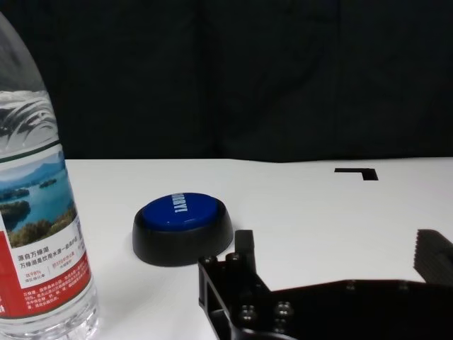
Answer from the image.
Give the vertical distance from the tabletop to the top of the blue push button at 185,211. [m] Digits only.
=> 0.040
